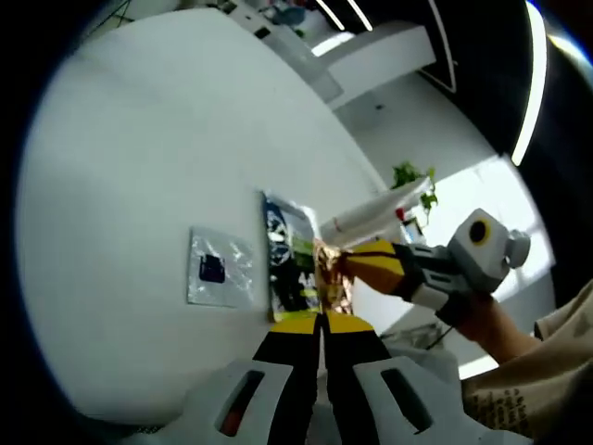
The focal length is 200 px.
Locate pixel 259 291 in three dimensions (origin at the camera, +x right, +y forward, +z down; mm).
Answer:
(-52, 172, 59)

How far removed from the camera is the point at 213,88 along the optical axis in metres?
0.216

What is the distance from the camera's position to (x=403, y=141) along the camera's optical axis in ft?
8.044

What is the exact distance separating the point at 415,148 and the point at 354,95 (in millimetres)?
1161

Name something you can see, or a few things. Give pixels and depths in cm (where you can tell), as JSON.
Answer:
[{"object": "white table", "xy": [139, 167]}, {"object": "white tube", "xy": [380, 209], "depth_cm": 26.8}, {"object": "gold foil sachet", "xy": [332, 278], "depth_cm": 14.2}, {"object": "silver sachet", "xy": [220, 280], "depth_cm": 14.2}]

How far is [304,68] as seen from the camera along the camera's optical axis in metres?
0.870

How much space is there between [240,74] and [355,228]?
39.7 centimetres

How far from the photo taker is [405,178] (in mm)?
1012

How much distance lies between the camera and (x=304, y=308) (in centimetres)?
20.9

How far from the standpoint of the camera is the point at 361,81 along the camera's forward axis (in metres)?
2.084

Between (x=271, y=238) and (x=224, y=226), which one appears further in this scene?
(x=271, y=238)

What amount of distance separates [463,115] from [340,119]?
2110 millimetres

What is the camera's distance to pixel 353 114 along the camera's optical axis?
115.37 inches

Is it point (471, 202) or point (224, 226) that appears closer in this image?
point (224, 226)

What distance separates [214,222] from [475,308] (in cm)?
27.2

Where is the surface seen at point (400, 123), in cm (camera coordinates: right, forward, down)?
(129.2, 248.6, -158.7)

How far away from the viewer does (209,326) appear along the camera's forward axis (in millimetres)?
117

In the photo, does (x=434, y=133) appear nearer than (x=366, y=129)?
Yes
